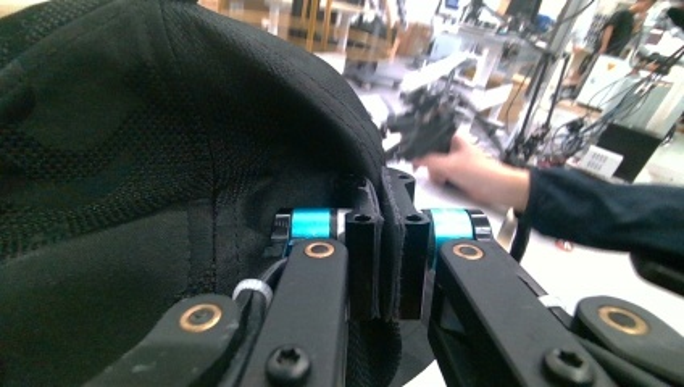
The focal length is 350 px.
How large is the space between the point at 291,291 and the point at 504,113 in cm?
359.8

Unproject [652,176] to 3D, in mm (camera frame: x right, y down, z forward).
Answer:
(2404, -133, 2691)

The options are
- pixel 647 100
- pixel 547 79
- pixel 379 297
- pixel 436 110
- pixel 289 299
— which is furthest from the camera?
pixel 647 100

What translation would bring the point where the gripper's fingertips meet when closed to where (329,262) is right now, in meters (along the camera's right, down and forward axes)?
(-0.012, 0.007, -0.042)

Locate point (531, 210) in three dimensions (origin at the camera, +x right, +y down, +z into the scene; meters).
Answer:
(0.237, 0.021, 0.436)

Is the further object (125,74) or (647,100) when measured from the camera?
(647,100)

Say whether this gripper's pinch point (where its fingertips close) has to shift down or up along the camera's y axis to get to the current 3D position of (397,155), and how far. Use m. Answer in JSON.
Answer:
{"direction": "up", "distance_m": 0.057}

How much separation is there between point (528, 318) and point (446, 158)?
1.425ft

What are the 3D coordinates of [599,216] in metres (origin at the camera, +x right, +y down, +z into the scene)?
(0.288, 0.026, 0.390)

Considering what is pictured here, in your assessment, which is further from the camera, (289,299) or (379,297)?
(379,297)

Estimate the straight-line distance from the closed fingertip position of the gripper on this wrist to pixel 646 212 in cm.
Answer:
40.5

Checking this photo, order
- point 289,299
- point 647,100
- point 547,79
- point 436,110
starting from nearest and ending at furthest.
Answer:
point 289,299
point 436,110
point 547,79
point 647,100

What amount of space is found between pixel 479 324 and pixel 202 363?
0.043 m

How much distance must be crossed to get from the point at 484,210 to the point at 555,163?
2.611m

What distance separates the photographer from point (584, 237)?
1.317ft

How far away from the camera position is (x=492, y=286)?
0.064 meters

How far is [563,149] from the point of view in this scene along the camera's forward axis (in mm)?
2698

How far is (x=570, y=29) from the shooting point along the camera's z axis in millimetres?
1644

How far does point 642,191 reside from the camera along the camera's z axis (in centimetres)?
38.1

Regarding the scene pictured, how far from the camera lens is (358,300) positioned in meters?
0.092

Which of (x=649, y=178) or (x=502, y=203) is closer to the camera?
(x=502, y=203)

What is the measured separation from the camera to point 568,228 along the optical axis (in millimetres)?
409

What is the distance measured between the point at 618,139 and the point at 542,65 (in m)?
1.244

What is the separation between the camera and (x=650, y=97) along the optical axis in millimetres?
2506

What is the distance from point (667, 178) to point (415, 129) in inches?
131.06

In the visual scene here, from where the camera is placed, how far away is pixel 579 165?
2.563m

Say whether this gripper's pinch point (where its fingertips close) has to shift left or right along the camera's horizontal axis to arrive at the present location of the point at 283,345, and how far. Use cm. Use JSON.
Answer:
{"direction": "left", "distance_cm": 1.8}
